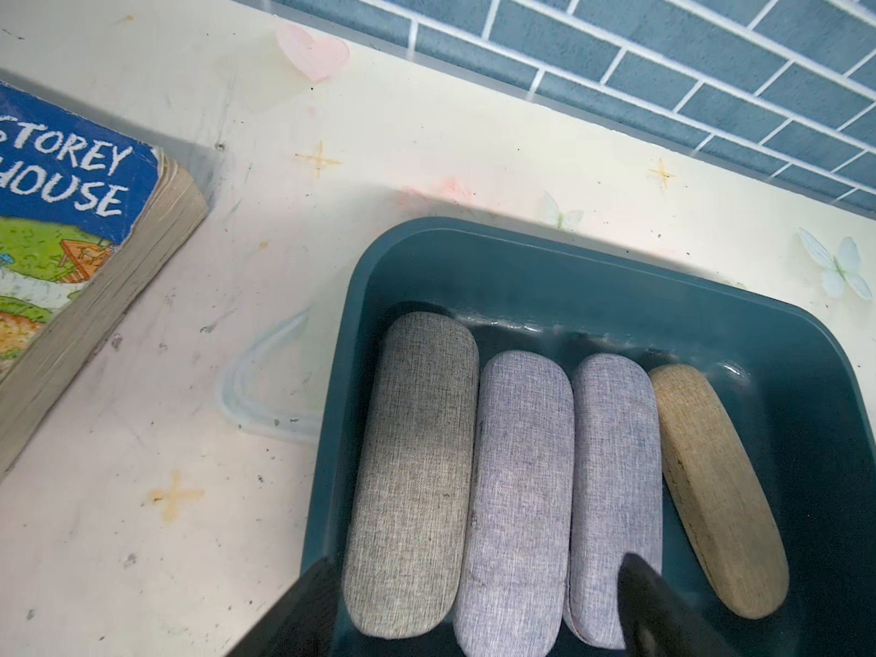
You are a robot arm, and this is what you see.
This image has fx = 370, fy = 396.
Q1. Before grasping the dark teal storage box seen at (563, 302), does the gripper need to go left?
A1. No.

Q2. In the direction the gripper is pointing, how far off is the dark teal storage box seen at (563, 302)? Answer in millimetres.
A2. 179

